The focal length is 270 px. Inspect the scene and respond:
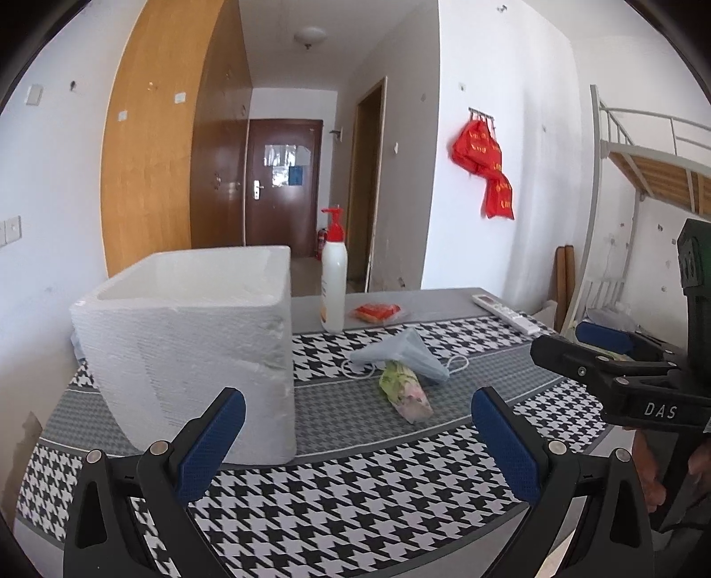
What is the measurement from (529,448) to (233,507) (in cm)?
22.2

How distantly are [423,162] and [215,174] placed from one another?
4.590 feet

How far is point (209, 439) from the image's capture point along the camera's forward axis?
0.243 ft

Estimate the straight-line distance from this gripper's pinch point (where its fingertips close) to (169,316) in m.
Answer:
0.120

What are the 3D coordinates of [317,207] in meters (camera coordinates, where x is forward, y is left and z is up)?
(3.689, 0.570, 1.452)

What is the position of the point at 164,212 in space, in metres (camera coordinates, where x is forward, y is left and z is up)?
(1.073, 0.984, 0.496)

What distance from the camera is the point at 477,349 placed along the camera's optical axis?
1.407 ft

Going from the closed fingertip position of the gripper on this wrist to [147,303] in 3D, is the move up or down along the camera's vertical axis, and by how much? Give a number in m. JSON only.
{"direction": "up", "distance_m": 0.039}

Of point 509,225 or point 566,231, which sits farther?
point 566,231

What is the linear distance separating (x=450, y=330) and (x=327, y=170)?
12.010ft

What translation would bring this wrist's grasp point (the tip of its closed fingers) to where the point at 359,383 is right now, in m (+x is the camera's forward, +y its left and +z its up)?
(0.207, -0.003, -0.059)

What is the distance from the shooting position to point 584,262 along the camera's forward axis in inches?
41.55

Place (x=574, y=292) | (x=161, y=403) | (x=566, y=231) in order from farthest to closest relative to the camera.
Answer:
(x=566, y=231) → (x=574, y=292) → (x=161, y=403)

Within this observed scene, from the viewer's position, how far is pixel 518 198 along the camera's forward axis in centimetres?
151.5

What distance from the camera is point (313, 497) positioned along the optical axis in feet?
0.620

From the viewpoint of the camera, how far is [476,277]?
65.43 inches

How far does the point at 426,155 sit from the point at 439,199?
28.4cm

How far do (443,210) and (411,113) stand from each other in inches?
28.43

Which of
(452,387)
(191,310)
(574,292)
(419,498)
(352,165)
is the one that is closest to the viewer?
(191,310)

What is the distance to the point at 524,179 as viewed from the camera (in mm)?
1465

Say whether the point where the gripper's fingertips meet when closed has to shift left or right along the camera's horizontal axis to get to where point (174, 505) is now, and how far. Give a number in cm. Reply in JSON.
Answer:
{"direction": "left", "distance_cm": 4.4}

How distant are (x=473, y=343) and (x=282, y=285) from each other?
1.231 feet

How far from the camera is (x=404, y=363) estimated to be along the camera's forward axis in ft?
1.012

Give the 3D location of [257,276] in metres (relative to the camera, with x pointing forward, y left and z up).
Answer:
(0.295, 0.113, 0.037)

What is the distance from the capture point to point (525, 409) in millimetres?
291

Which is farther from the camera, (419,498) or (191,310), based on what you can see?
(419,498)

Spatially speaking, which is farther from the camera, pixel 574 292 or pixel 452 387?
pixel 574 292
